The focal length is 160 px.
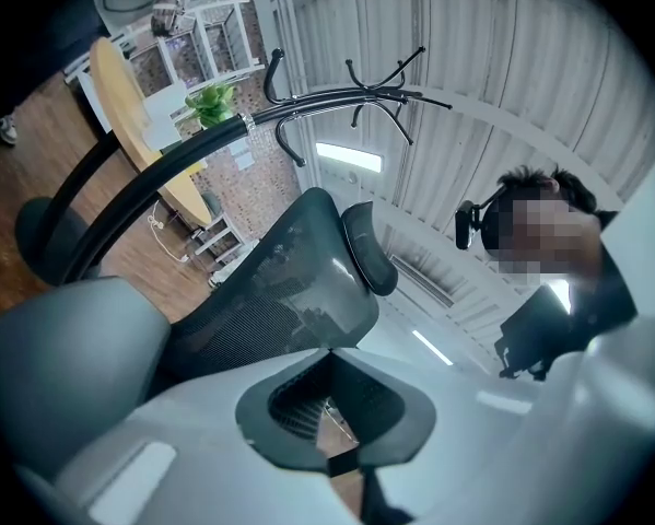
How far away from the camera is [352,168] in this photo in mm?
2072

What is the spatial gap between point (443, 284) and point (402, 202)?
1555 mm

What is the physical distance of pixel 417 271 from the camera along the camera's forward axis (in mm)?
2624

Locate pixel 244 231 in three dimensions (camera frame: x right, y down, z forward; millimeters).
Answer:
(-1576, -594, 2901)

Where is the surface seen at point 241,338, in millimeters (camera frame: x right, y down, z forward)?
(-164, 145, 276)

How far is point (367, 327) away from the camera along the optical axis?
1.839ft

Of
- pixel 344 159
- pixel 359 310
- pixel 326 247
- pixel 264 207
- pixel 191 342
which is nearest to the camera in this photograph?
pixel 191 342

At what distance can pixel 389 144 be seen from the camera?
69.26 inches

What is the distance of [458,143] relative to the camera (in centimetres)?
115.8

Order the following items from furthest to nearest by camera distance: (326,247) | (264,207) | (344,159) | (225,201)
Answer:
(264,207) → (225,201) → (344,159) → (326,247)

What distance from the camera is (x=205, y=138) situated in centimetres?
21.9

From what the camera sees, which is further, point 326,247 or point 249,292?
point 326,247

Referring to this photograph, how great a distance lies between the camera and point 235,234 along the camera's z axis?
262.8 centimetres

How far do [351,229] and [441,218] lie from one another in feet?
6.776

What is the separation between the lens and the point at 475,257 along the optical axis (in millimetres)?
1750

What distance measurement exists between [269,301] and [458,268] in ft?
7.958

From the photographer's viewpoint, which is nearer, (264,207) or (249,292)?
(249,292)

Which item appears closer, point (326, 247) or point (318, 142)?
point (326, 247)

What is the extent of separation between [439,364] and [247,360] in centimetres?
450.3

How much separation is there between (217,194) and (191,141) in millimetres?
2635

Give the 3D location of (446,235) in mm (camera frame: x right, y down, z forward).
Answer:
(1622, -366, 1952)

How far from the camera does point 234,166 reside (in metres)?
2.146
